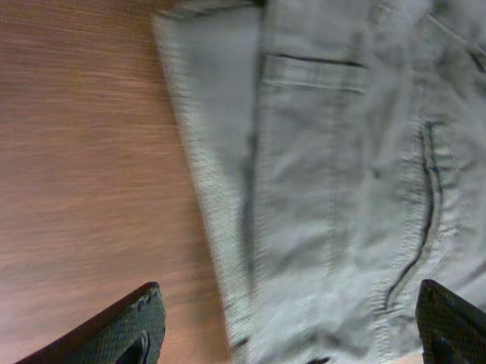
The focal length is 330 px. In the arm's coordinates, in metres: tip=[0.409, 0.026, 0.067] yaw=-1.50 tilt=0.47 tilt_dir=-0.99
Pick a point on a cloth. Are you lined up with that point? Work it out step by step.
Cloth: at (389, 142)
Going straight down, the gripper lands at: (227, 215)
Error right in the image ≈ 0.100 m
Error up in the image ≈ 0.033 m
Image right, in the arm's axes = (cos(yaw), sin(yaw)) = (cos(-1.50), sin(-1.50)) = (0.071, -0.997)
Image up, in the arm's axes = (-sin(yaw), cos(yaw)) = (0.997, 0.071)
Move = error right × image right + error up × image up = 0.100 × (0.071, -0.997) + 0.033 × (0.997, 0.071) = (0.040, -0.097) m
Goal = tip + move = (0.409, 0.026) + (0.040, -0.097) = (0.449, -0.071) m
Distance to move = √(0.040² + (-0.097)²) = 0.105 m
Lined up (within 0.02 m)? 0.105 ≥ 0.02, so no
